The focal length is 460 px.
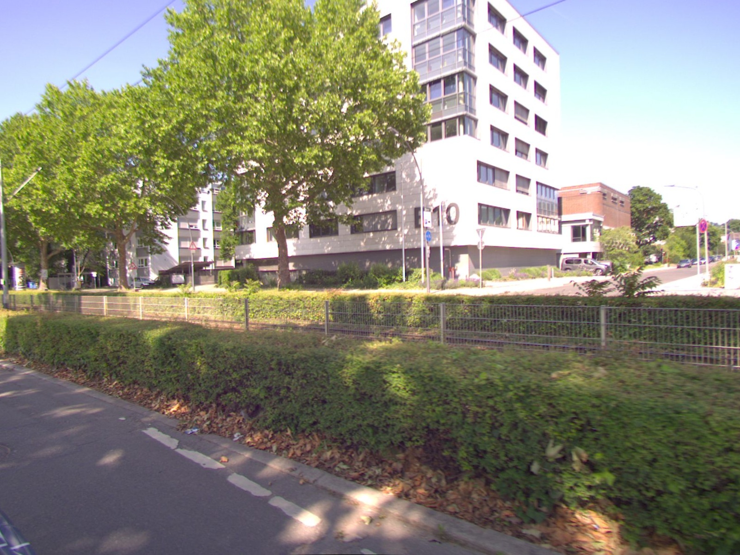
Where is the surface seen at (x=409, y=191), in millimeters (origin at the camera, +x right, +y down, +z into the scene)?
(3271, -6920, 38566)

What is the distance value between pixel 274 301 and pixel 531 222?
121 feet

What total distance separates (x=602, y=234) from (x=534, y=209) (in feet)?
63.7

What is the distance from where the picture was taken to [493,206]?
39482 mm

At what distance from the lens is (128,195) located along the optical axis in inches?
1588

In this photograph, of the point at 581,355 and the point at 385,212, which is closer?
the point at 581,355

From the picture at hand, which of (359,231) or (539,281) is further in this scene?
(359,231)

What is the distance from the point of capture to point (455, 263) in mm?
36763

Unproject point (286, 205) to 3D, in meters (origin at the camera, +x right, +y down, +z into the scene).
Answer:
(-5.08, -4.26, 27.70)

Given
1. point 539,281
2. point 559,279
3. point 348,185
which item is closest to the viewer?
point 348,185

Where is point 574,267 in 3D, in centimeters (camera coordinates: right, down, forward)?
(2142, -108, 4961)

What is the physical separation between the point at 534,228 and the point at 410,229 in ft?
49.6

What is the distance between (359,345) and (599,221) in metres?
59.7

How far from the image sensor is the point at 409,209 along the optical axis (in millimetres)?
38607

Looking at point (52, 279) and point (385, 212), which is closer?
point (385, 212)

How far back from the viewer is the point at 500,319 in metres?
10.3

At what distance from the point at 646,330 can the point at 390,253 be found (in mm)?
32600

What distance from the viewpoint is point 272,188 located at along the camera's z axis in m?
31.8

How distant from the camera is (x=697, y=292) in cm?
853

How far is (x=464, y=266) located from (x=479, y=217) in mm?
4372

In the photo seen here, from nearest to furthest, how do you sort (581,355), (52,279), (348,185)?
(581,355), (348,185), (52,279)

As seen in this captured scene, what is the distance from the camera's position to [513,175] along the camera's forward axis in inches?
1665

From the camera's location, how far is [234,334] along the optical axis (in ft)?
34.9
